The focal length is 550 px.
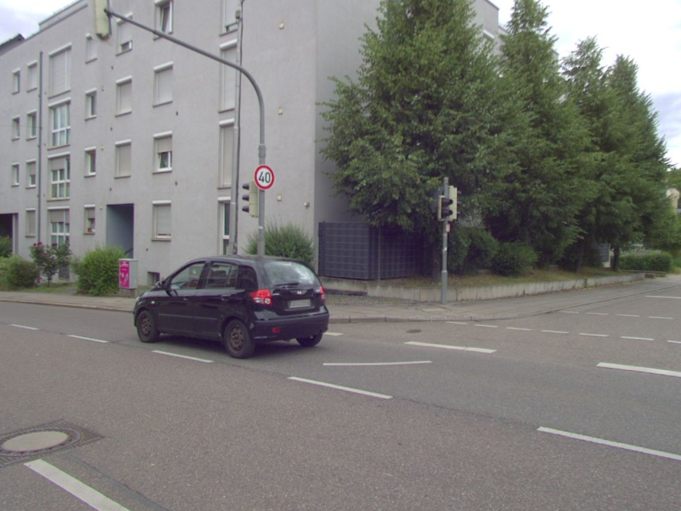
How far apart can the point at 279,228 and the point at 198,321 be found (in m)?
9.72

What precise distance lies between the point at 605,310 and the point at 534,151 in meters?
6.78

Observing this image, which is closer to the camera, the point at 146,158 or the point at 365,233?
the point at 365,233

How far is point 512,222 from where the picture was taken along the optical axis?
20.1 m

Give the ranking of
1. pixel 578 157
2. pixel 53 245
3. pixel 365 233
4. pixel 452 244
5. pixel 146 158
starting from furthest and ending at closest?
pixel 53 245
pixel 146 158
pixel 578 157
pixel 452 244
pixel 365 233

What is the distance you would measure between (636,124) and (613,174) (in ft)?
22.3

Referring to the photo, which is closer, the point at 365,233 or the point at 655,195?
the point at 365,233

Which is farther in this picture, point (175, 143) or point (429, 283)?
point (175, 143)

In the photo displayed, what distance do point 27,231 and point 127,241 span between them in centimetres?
974

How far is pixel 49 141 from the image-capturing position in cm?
2976

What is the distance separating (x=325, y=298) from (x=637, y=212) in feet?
71.8

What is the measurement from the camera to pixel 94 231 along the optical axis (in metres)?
26.3

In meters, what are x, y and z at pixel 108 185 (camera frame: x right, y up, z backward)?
(-10.76, 3.18, -25.30)

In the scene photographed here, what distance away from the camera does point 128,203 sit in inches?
950

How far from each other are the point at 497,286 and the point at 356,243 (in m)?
4.54

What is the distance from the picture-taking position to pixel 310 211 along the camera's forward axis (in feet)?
56.0

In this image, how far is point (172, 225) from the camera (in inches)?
862

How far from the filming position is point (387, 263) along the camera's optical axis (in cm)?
1676

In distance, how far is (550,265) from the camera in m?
24.2

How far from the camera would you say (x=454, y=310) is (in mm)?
13769

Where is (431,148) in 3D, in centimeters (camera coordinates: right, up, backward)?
(254, 291, -1534)

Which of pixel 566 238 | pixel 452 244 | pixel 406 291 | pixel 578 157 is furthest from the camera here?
pixel 566 238

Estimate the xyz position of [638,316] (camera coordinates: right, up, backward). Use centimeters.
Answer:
(720, -141, -1351)
